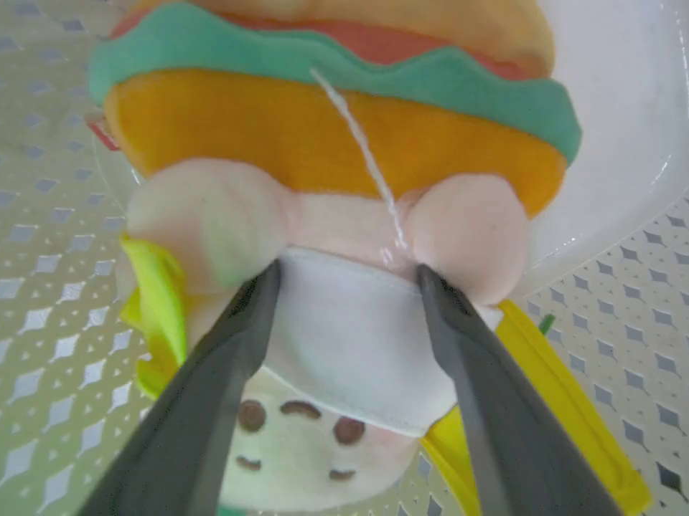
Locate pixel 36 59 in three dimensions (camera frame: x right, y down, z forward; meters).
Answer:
(-0.095, -0.061, 0.104)

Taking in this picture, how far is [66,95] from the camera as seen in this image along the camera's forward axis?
0.396ft

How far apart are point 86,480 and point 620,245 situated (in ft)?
0.772

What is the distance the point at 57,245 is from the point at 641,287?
23.5 cm

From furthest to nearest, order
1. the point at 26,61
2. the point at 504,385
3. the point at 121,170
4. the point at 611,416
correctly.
the point at 121,170 > the point at 611,416 > the point at 26,61 > the point at 504,385

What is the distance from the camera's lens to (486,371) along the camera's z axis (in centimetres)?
6.9

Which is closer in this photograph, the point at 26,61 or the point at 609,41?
the point at 26,61

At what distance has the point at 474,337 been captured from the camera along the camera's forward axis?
0.077 m

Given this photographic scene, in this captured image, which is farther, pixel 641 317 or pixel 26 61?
pixel 641 317

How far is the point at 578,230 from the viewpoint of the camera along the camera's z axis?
0.569ft

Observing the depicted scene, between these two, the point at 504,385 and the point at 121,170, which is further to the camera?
the point at 121,170

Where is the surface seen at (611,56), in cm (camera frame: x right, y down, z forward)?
(11.5, -8.7, 14.0)

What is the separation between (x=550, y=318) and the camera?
166 mm

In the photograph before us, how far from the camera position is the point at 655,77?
14.0 centimetres

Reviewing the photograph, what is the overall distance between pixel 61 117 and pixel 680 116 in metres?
0.251

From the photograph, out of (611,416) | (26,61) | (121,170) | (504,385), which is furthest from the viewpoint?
(121,170)

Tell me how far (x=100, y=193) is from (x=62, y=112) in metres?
0.033

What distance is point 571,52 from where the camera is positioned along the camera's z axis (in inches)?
5.52

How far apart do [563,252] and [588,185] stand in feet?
0.118

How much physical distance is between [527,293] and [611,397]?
63 millimetres

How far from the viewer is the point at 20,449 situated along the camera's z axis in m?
0.095

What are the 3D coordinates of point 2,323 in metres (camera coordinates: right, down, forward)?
(-0.099, 0.019, 0.101)

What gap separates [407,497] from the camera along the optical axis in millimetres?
139
